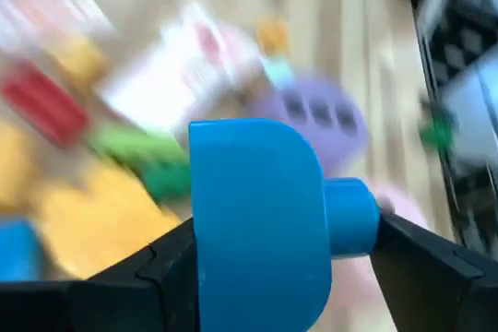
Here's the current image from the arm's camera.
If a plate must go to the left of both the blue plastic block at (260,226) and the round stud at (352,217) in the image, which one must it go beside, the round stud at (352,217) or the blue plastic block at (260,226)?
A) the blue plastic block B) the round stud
A)
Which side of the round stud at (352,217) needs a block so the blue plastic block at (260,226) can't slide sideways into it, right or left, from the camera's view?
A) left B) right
A)
